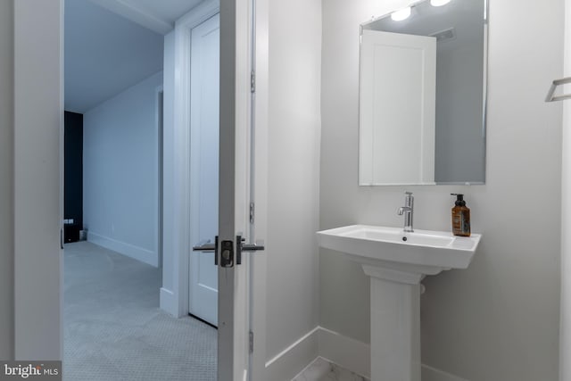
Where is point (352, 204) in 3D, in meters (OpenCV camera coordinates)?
(0.42, 0.09, 1.60)

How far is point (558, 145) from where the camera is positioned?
1.05 meters

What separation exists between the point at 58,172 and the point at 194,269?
1.56 m

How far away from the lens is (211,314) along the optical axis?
2.01m

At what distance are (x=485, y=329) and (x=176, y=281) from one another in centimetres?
206

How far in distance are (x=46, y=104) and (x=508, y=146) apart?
1718 millimetres

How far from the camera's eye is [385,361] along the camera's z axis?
3.88 feet

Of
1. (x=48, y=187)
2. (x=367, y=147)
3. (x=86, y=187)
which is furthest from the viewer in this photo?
(x=86, y=187)

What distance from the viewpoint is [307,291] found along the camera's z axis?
1626 mm

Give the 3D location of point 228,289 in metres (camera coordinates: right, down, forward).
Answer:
(-0.14, 0.25, 0.65)

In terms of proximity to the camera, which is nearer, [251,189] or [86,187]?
[251,189]

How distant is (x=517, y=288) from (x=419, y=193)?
0.57 metres

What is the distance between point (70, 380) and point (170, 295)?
82cm

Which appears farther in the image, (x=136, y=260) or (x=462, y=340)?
(x=136, y=260)

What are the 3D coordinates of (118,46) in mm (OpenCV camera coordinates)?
(-1785, -1533, 2762)

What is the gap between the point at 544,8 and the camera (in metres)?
1.08

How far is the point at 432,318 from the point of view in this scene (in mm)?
1346

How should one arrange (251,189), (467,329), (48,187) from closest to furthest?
(48,187), (251,189), (467,329)

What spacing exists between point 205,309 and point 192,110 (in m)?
1.61

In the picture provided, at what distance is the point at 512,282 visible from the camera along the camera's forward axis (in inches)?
45.1

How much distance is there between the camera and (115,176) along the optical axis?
431 cm

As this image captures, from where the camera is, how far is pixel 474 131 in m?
1.26

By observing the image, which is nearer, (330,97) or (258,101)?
(258,101)
